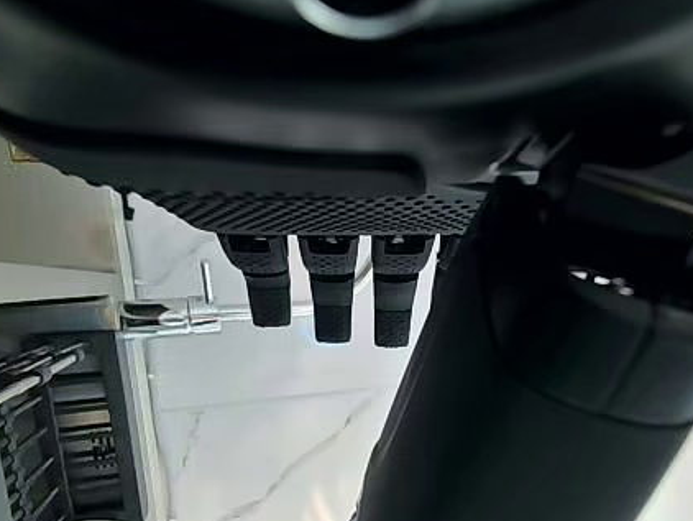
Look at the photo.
Looking at the spot at pixel (491, 339) and the spot at pixel (138, 515), the camera sits closer to the spot at pixel (491, 339).
As far as I can tell, the spot at pixel (79, 431) is 50.1 centimetres from the camera.
The distance from the spot at pixel (138, 515) to the spot at pixel (314, 225) is 54.9 centimetres.
When the spot at pixel (314, 225) and the spot at pixel (613, 20) are compared by distance to the camera, the closer is the spot at pixel (613, 20).
The spot at pixel (222, 362) has a depth from the camera of 68.4 centimetres.
The spot at pixel (613, 20) lies at a distance from the spot at pixel (222, 362) of about 68.4 centimetres.
Taking depth into account, the spot at pixel (491, 339) and the spot at pixel (84, 444) are 55.3 centimetres apart.
